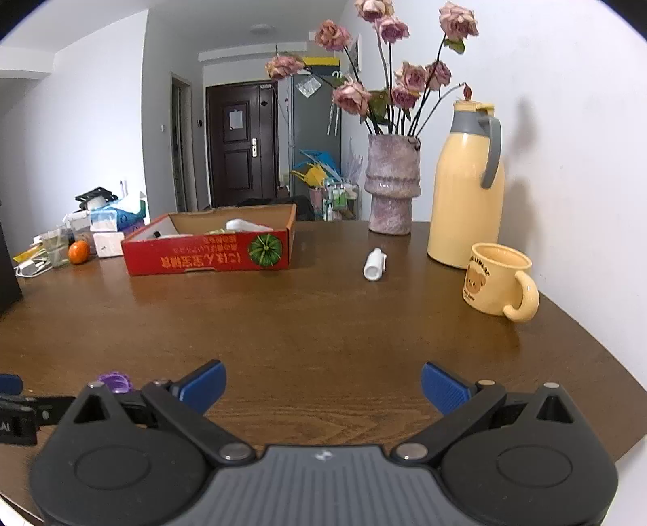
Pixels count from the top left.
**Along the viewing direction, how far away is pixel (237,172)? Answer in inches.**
178.4 inches

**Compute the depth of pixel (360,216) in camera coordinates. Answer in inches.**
87.6 inches

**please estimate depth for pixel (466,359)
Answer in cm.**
30.3 centimetres

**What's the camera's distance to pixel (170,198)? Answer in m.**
3.120 metres

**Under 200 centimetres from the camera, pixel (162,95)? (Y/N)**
N

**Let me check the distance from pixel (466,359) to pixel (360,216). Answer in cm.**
203.3 centimetres

